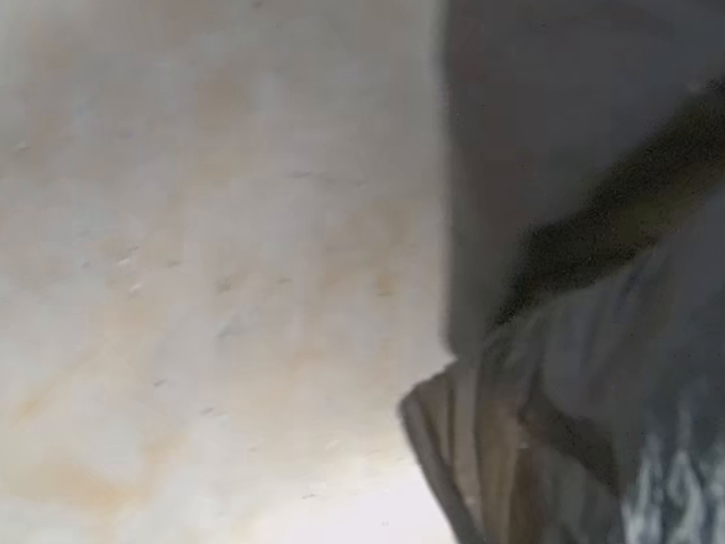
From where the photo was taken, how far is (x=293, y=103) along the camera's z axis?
0.986ft

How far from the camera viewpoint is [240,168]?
0.963 feet

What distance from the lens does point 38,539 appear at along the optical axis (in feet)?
0.871

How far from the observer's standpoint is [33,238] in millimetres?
268

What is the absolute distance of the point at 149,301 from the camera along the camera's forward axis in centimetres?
28.1

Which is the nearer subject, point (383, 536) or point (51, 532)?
point (51, 532)

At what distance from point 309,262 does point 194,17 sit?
0.112m

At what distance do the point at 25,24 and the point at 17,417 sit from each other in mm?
158

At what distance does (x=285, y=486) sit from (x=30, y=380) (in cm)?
12.2

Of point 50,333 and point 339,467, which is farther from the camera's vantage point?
point 339,467

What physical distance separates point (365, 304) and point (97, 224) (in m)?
0.124

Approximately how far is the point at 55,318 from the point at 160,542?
0.343ft

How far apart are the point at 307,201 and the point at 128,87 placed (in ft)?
0.299

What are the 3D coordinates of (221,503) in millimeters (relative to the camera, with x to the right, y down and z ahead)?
(-65, 99, 288)

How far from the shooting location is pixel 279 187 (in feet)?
0.978

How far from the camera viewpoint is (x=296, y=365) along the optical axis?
0.299 meters

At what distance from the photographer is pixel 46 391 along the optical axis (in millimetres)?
268

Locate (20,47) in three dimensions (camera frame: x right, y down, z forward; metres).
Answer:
(-0.146, -0.089, 0.269)

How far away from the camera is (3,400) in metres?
0.263

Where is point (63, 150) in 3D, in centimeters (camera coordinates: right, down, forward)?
(-13.0, -4.9, 27.3)
